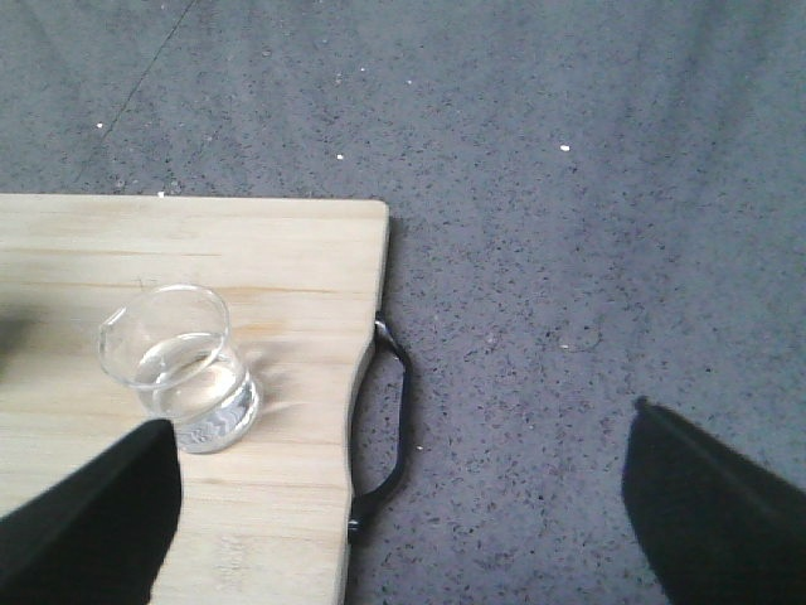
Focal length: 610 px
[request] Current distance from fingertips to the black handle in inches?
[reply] 6.0 in.
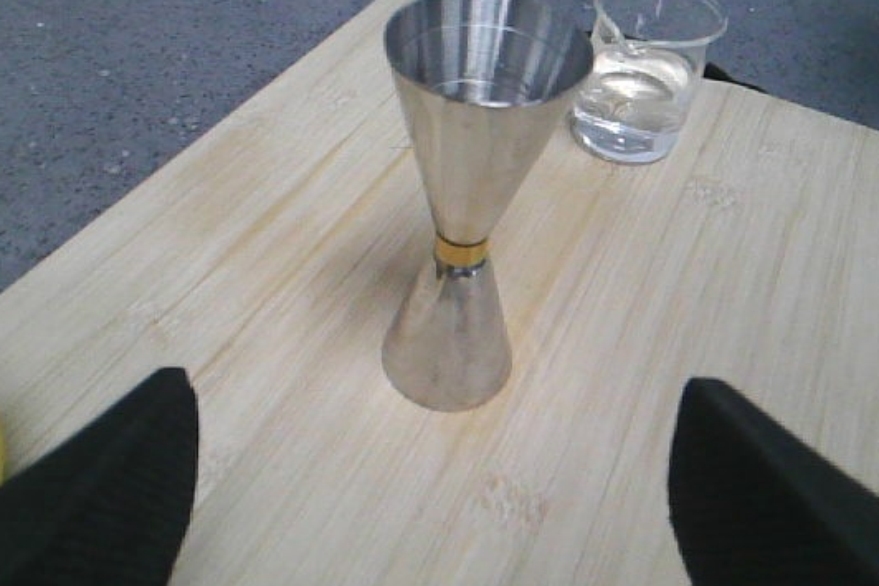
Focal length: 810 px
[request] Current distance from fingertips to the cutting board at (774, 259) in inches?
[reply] 8.6 in.
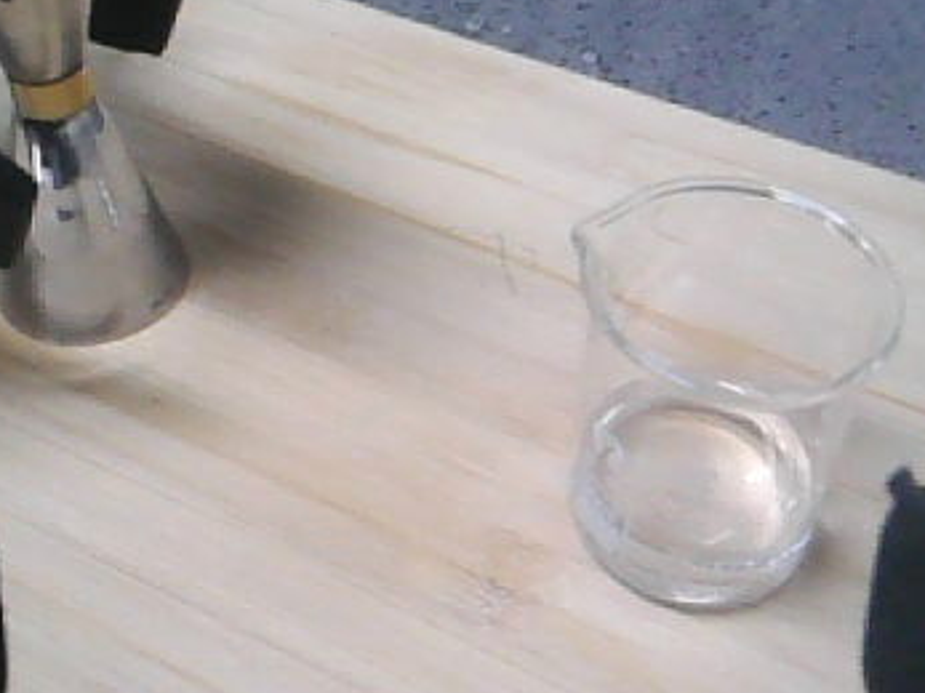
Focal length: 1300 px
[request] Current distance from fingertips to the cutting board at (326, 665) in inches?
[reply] 4.3 in.
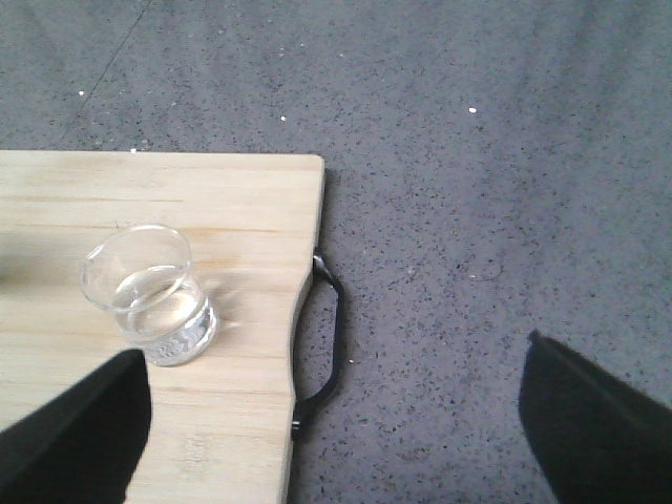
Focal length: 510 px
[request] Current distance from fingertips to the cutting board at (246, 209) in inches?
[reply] 9.1 in.
